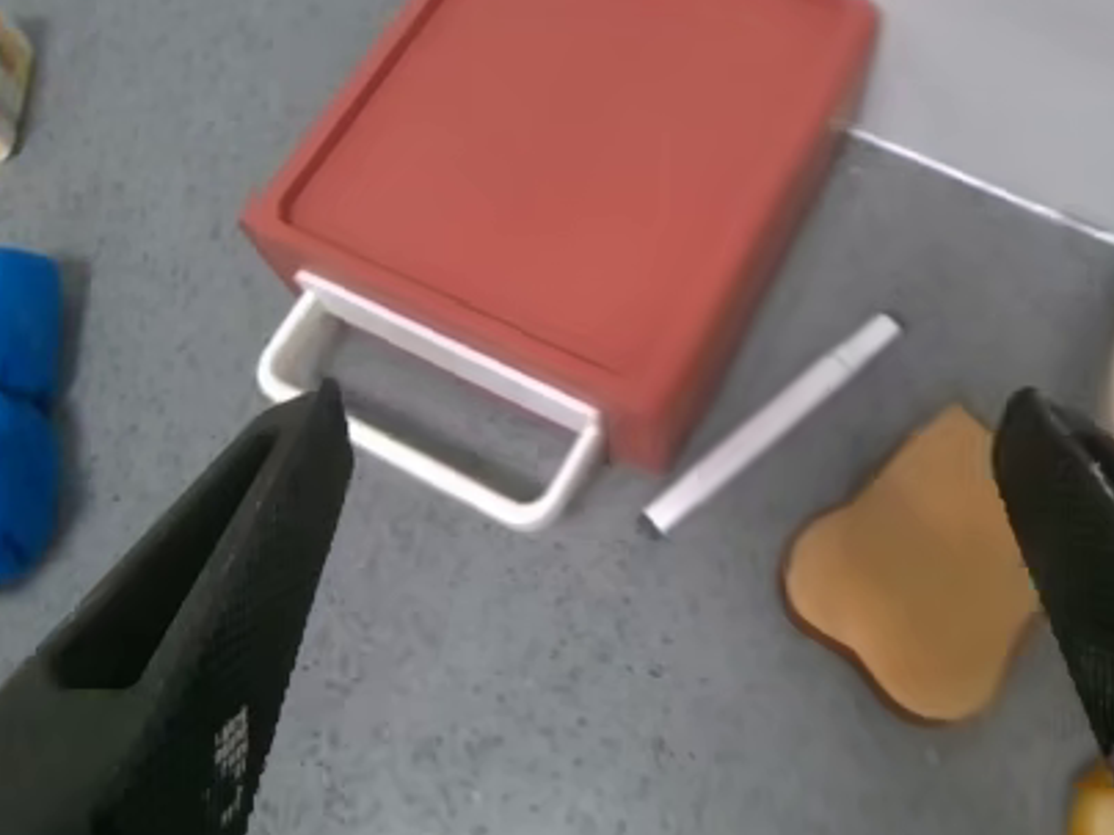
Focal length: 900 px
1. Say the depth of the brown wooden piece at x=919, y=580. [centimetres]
35.3 centimetres
